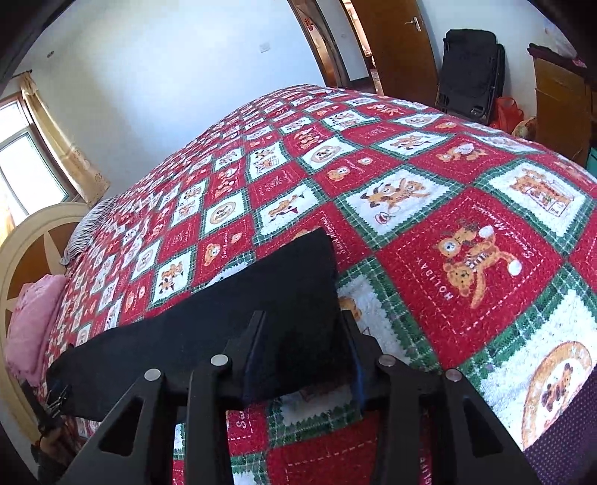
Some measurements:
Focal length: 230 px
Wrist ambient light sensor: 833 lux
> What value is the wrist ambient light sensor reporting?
The wrist ambient light sensor is reporting 833 lux.
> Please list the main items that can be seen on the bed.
A patterned quilt, pillows and a folded black cloth item.
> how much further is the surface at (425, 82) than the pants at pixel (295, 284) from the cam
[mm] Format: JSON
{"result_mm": 1317}
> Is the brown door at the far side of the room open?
Yes, the brown door is open.
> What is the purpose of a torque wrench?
A torque wrench is used to tighten a fastener to a specified torque.
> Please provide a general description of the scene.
The view shows a bedroom in which a large bed is covered with a red, green and white patchwork quilt decorated with teddy bears. Black gripper jaws in the foreground are positioned at a folded piece of black fabric. Pale walls, a curtained window, a doorway and a black suitcase are visible around the bed.
